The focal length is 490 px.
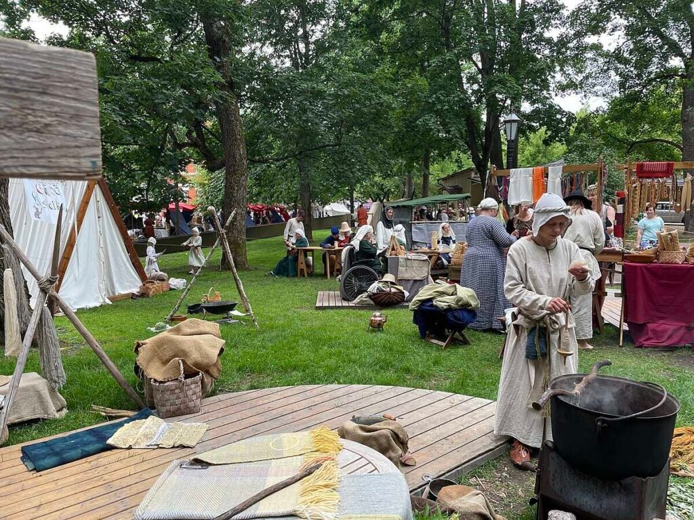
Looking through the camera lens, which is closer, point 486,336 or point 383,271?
point 486,336

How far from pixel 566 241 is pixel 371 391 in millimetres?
2130

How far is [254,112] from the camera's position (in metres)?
15.2

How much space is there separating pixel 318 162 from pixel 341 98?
93.9 inches

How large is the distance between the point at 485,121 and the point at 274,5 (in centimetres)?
978

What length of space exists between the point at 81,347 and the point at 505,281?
19.0ft

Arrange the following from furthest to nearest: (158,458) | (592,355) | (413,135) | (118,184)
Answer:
(413,135) → (118,184) → (592,355) → (158,458)

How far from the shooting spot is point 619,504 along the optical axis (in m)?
2.33

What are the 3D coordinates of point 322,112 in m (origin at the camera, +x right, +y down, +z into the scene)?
(-0.70, -4.18, 13.88)

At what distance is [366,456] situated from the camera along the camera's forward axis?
256 cm

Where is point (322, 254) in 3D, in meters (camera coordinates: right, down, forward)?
(-0.66, -0.16, 13.52)

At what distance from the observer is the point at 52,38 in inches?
404

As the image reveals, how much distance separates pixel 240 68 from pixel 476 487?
12.4m

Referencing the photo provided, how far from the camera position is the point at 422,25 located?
59.4ft

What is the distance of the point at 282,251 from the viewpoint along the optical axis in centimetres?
1931

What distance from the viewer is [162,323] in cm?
726

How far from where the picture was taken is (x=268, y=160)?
1530 centimetres

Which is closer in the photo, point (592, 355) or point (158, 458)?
point (158, 458)

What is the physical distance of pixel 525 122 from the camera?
18.1m

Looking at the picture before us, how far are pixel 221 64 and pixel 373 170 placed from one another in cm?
582

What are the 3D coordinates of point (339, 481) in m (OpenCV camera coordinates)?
(-0.04, 1.01, 2.24)

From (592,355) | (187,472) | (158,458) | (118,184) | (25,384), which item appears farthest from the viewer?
(118,184)

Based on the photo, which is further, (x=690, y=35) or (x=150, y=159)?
(x=690, y=35)
